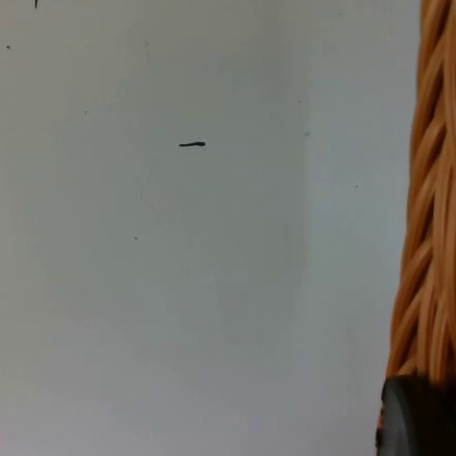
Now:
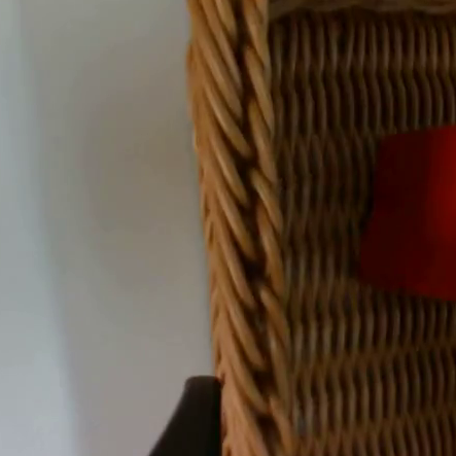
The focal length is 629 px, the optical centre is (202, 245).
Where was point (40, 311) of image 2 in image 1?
out of view
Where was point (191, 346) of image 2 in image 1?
out of view
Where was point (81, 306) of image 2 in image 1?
out of view
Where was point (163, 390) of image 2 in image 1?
out of view
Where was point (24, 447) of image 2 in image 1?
out of view
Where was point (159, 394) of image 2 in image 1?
out of view
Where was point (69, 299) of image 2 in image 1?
out of view
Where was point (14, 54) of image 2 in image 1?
out of view
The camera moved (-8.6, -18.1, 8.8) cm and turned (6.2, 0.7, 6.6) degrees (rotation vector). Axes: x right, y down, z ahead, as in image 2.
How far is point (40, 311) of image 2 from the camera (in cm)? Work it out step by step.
Same point in image 1: out of view, so can't triangulate
Estimated depth ≈ 17.8 cm
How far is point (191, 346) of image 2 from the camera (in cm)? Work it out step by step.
Same point in image 1: out of view, so can't triangulate
Estimated depth ≈ 19.8 cm
